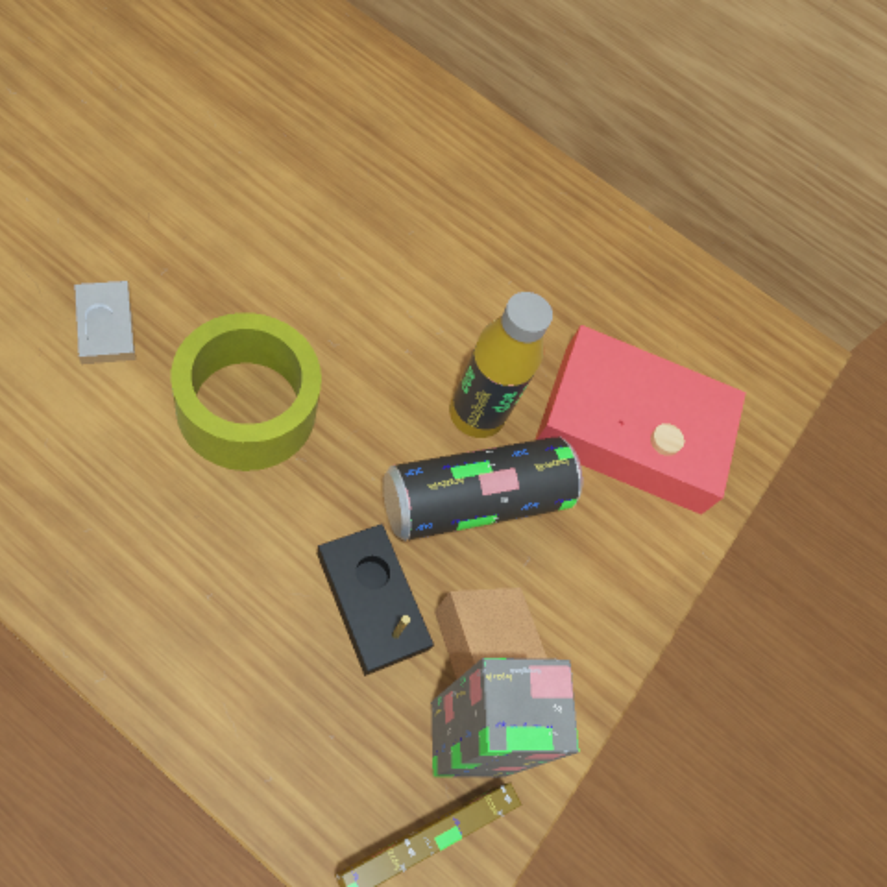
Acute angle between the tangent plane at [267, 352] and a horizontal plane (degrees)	90
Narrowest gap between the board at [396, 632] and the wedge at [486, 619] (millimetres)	12
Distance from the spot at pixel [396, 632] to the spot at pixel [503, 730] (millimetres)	138
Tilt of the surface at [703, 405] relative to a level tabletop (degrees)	0
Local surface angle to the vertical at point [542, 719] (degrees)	90
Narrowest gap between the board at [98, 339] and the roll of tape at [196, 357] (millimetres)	39
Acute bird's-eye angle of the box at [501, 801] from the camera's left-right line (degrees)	28
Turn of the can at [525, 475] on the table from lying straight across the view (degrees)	16
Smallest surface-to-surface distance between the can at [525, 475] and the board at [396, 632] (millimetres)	6
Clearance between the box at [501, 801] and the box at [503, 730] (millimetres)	6
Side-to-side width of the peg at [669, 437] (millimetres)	23
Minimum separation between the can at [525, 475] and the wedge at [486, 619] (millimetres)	45
